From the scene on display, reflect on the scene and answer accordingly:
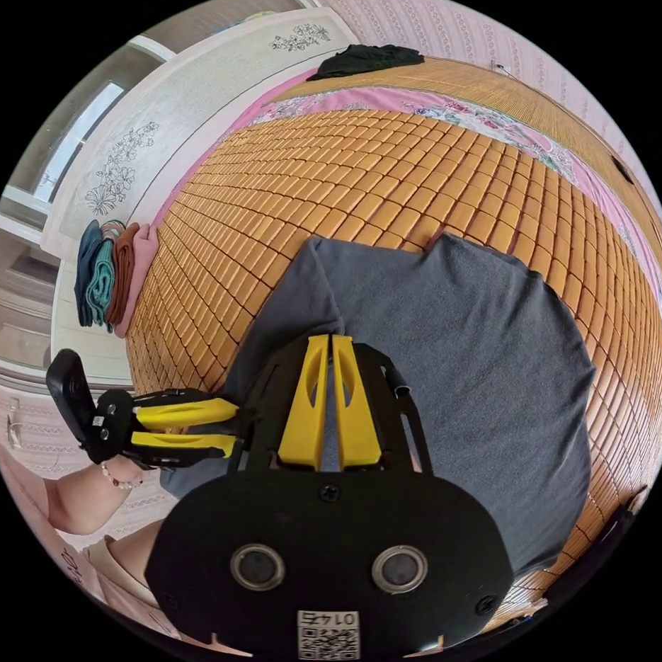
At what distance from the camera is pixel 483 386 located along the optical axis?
5.27 inches

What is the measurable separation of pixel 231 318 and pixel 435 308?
0.768 feet

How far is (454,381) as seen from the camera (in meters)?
0.144

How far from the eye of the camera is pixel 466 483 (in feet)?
0.389

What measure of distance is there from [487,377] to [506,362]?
2.3cm

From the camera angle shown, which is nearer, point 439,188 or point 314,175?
point 439,188

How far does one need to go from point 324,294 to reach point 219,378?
17.0 cm

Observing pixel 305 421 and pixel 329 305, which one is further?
pixel 329 305

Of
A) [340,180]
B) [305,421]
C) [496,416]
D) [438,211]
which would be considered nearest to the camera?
[305,421]

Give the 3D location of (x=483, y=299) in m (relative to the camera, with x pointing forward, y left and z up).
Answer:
(0.144, -0.134, 0.029)

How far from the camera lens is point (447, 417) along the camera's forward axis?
0.459 ft

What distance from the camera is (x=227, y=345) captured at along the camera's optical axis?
0.231m

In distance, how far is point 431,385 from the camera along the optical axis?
5.90 inches

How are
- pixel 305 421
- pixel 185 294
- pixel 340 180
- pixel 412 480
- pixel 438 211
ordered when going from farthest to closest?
pixel 185 294, pixel 340 180, pixel 438 211, pixel 305 421, pixel 412 480

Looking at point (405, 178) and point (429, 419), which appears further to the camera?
point (405, 178)

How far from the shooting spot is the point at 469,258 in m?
0.148

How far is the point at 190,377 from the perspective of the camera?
0.250 m

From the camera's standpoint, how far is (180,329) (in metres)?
0.283

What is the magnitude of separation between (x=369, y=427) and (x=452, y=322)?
0.131 metres

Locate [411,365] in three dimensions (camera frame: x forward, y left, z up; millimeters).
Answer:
(158, -68, -29)

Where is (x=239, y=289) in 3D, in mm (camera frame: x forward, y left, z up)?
(244, 121, 56)

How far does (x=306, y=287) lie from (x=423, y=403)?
156 mm

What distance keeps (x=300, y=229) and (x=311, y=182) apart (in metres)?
0.091
